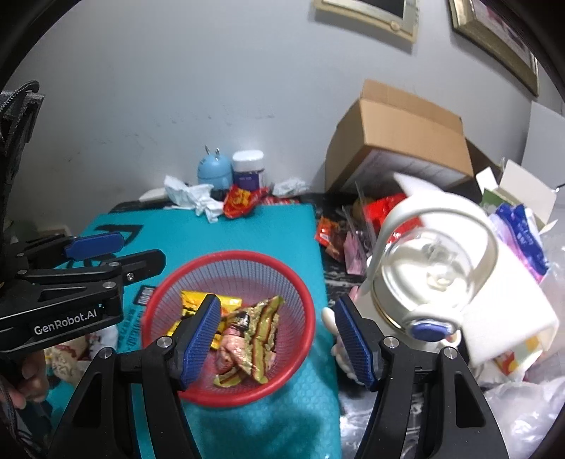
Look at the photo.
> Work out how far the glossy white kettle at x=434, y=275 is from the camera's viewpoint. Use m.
0.112 metres.
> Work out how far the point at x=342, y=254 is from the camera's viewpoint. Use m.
0.335 metres.
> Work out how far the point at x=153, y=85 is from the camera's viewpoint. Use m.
0.355 metres.
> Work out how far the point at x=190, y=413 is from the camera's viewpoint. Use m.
0.160 metres.
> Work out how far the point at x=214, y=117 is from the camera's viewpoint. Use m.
0.421 metres.
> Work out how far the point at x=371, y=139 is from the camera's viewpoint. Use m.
0.252 metres.
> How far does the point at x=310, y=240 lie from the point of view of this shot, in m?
0.359 metres.
